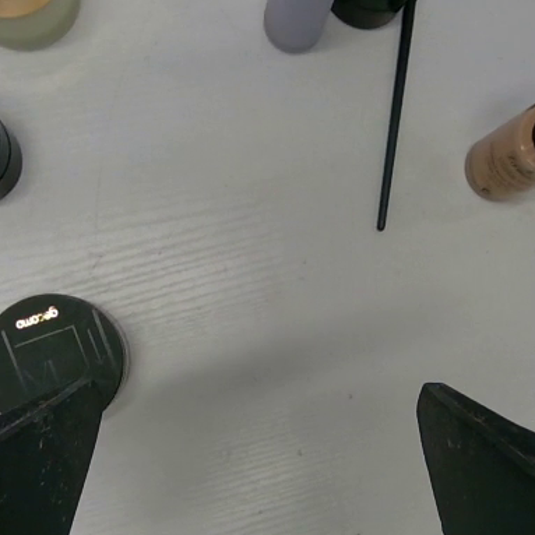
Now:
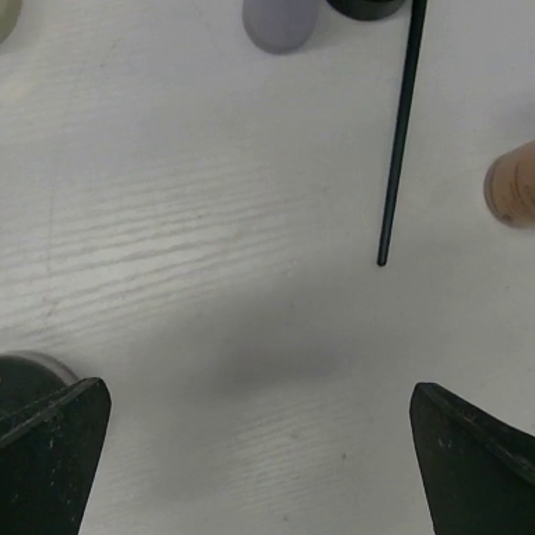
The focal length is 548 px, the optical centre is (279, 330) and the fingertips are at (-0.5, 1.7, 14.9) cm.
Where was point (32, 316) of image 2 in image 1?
[80, 267]
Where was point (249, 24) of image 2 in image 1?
[269, 27]
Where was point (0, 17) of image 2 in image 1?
[64, 15]
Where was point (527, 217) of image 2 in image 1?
[502, 187]
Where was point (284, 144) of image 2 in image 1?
[297, 128]
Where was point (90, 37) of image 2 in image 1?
[136, 35]
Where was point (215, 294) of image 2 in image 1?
[238, 251]
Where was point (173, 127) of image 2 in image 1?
[204, 111]
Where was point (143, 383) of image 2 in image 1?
[167, 340]
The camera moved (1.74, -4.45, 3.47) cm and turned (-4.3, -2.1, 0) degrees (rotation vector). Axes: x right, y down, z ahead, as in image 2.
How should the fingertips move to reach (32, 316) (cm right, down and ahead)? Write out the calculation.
In image 1: (80, 267)
Lens distortion: small
With the camera's turn undone = (80, 267) rotated by (4.3, 2.1, 0) degrees = (100, 226)
Parallax in y = 226 − 316 = -90 px
Pixels from centre = 226 − 330 = -104 px
Depth = (focal length × move down − pixels from centre × move ahead) / parallax = (548 × (-4.45) − (-104) × 3.47) / (-90) = (-2438.6 − (-360.88)) / (-90) = -2077.72 / (-90) = 23.1 cm
Right of the camera = (x − centre x) × depth / focal length = (32 − 279) × 23.1 / 548 = -10.4 cm
Down from the camera = (y − centre y) × depth / focal length = (316 − 330) × 23.1 / 548 = -0.6 cm
Offset = (right, down, depth) − fingertips = (-10.4, -0.6, 23.1) − (-0.5, 1.7, 14.9) = (-9.9, -2.3, 8.2) cm
If I closed now, would that point be between the fingertips? no
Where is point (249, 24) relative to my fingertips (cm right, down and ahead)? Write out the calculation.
In image 1: (269, 27)
Lens distortion: small
With the camera's turn undone = (269, 27) rotated by (4.3, 2.1, 0) degrees = (289, -29)
Parallax in y = -29 − 24 = -53 px
Pixels from centre = -29 − 330 = -359 px
Depth = (focal length × move down − pixels from centre × move ahead) / parallax = (548 × (-4.45) − (-359) × 3.47) / (-53) = (-2438.6 − (-1245.73)) / (-53) = -1192.87 / (-53) = 22.5 cm
Right of the camera ≈ -1.3 cm
Down from the camera ≈ -12.7 cm
Offset = (right, down, depth) − fingertips = (-1.3, -12.7, 22.5) − (-0.5, 1.7, 14.9) = (-0.8, -14.4, 7.6) cm
If I closed now, would that point be between the fingertips? no
